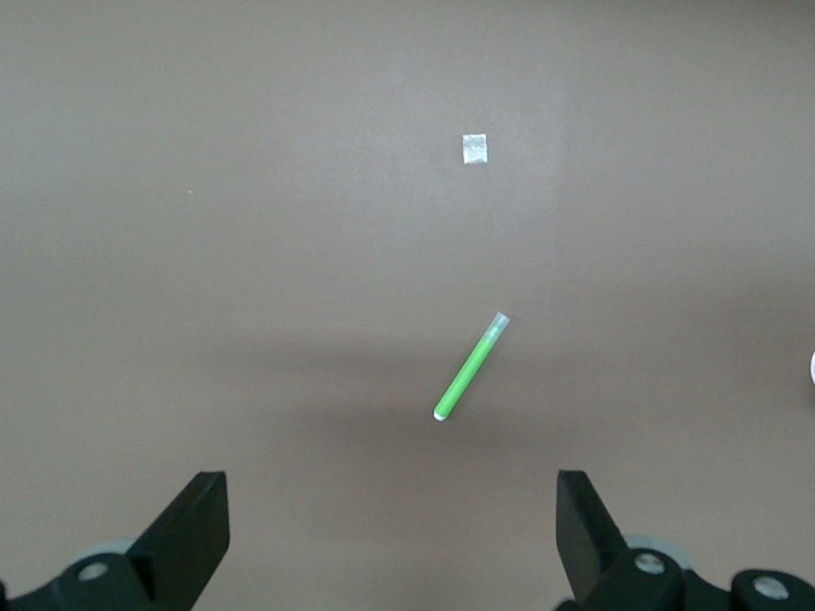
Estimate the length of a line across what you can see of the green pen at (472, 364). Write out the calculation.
Physical size ≈ 13.3 cm
Endpoints: (436, 419), (505, 315)
Size in pixels = √((505 − 436)² + (419 − 315)²) = 125 px
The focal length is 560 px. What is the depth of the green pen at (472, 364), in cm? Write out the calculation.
Depth = focal length × physical size ÷ size in pixels = 560 × 13.3 ÷ 125 = 59.6 cm
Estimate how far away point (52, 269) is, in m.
0.594
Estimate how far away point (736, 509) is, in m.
0.607
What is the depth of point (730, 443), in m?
0.601
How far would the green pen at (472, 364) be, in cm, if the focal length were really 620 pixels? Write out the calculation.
Depth = focal length × physical size ÷ size in pixels = 620 × 13.3 ÷ 125 = 66.0 cm
